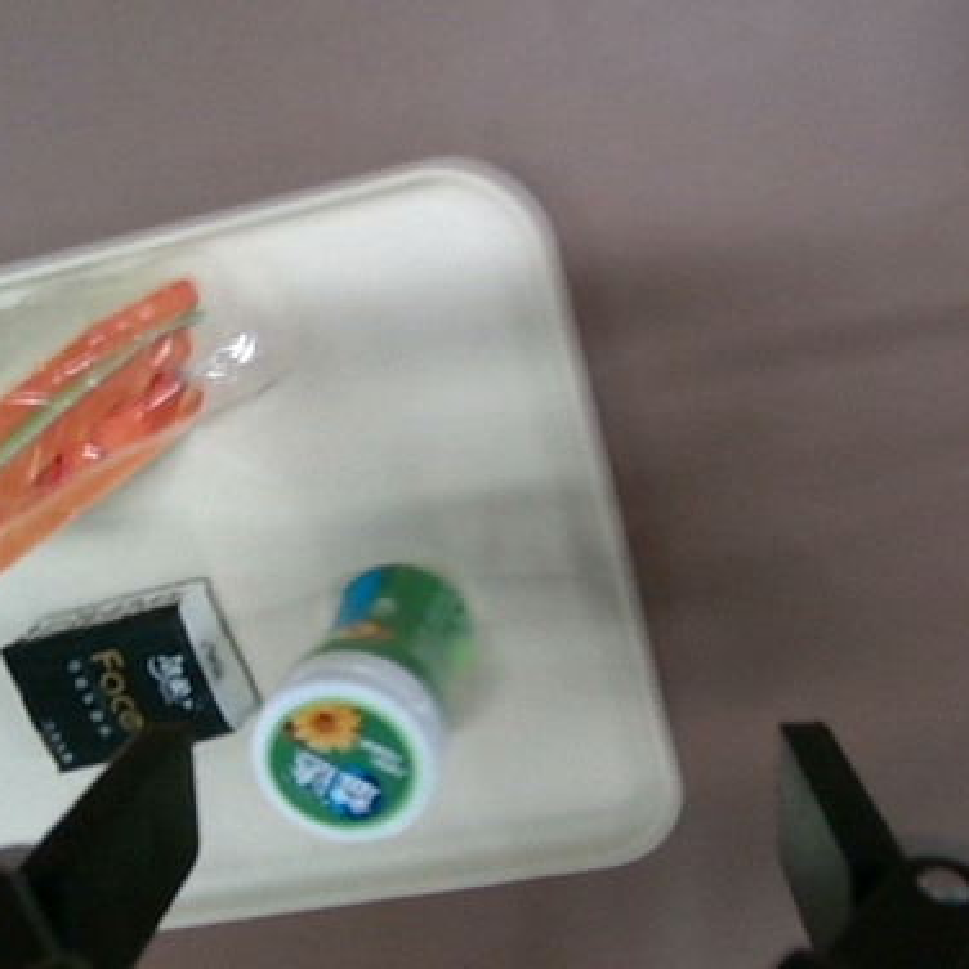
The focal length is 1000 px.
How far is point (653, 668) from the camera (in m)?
0.365
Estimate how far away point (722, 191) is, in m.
0.317
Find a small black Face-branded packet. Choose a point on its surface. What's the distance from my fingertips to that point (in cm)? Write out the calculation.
Where the fingertips would meet: at (495, 734), depth ≈ 15.5 cm
Small black Face-branded packet: at (114, 668), depth ≈ 34.7 cm
Ahead = object depth - fingertip depth = 34.7 - 15.5 = 19.2 cm
Right of the fingertips ≈ -14.6 cm
Down from the fingertips ≈ 4.4 cm
Distance = √(ahead² + right² + down²) = √(19.2² + (-14.6)² + 4.4²) = 24.5 cm
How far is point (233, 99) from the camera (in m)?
0.321
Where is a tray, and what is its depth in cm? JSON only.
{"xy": [429, 429], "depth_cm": 34.4}
